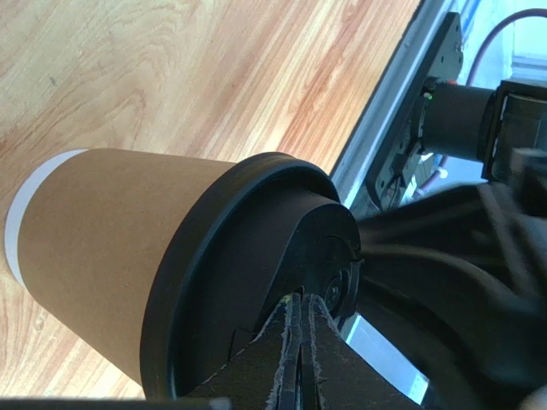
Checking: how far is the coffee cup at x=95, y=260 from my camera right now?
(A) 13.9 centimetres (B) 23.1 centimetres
(A)
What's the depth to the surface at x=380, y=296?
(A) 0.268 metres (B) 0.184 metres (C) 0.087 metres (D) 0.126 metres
(B)
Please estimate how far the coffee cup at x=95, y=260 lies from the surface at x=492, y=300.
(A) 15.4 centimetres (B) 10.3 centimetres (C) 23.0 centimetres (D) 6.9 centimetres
(B)
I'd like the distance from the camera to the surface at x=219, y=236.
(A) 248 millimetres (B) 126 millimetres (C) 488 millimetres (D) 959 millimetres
(B)
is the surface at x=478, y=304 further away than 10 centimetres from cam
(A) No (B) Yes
(B)
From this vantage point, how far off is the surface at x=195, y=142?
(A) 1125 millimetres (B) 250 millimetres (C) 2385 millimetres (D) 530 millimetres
(B)
